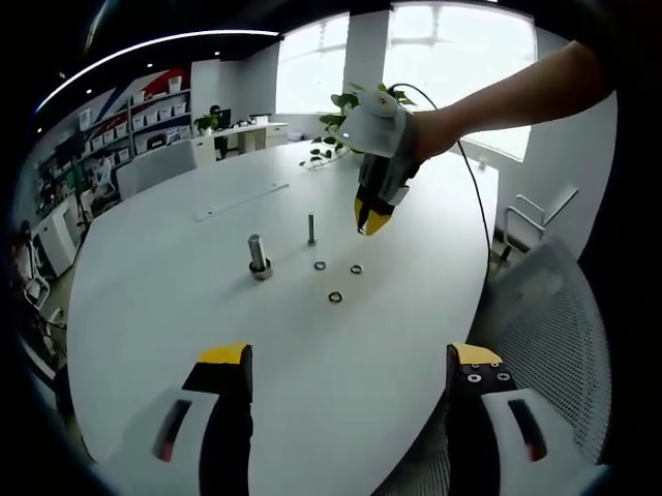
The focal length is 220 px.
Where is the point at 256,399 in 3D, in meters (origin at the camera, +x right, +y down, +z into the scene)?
(-0.089, 0.151, 0.174)

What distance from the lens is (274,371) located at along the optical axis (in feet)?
0.669

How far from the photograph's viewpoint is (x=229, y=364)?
8.1cm

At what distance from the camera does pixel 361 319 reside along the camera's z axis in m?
0.270

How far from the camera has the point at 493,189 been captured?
0.848 m

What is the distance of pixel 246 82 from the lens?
12.245 ft

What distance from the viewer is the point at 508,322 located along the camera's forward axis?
0.227 meters

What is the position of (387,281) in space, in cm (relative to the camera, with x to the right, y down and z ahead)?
(6.8, 4.4, 32.8)

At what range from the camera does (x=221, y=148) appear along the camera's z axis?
2833mm

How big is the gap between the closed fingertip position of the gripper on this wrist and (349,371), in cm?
12.0

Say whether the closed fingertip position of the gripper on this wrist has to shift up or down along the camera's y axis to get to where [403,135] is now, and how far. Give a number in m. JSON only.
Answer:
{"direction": "up", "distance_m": 0.187}

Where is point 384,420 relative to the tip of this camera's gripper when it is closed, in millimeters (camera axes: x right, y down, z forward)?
(37, 107, 52)

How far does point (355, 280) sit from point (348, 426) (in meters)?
0.207

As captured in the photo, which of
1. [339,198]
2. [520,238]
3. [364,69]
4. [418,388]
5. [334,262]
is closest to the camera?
[418,388]

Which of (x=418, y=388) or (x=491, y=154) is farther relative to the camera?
(x=491, y=154)

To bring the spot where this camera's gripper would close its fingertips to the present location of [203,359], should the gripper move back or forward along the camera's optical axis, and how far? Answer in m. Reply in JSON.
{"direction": "back", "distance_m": 0.035}

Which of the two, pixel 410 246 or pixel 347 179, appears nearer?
pixel 410 246

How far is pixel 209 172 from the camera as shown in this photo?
0.782 meters

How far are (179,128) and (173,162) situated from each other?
4412mm

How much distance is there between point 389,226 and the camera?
46.1cm

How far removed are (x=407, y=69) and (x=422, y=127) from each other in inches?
109.38

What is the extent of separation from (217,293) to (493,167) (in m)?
2.596

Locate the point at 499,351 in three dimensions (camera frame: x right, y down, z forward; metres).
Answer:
(0.198, 0.126, 0.204)

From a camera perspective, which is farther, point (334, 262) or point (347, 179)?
point (347, 179)

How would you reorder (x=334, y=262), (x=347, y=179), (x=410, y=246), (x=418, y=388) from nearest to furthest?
(x=418, y=388)
(x=334, y=262)
(x=410, y=246)
(x=347, y=179)

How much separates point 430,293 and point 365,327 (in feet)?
0.394

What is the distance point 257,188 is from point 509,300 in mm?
676
